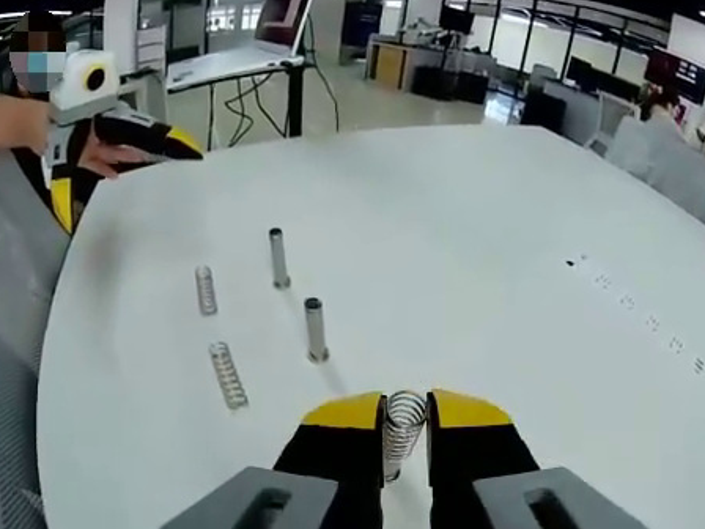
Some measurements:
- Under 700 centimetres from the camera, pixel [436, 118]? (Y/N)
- Y
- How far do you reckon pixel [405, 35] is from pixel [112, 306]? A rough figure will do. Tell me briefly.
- 562 centimetres or so.
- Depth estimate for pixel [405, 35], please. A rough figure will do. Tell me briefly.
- 437 centimetres.
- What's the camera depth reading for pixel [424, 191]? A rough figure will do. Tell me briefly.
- About 46 centimetres from the camera.
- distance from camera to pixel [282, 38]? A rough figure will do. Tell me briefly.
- Depth: 55 centimetres.
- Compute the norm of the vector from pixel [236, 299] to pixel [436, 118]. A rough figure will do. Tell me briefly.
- About 370 centimetres.
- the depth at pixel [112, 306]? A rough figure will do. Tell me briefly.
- 26 centimetres or so.
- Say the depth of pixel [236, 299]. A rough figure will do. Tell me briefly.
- 28 centimetres from the camera.
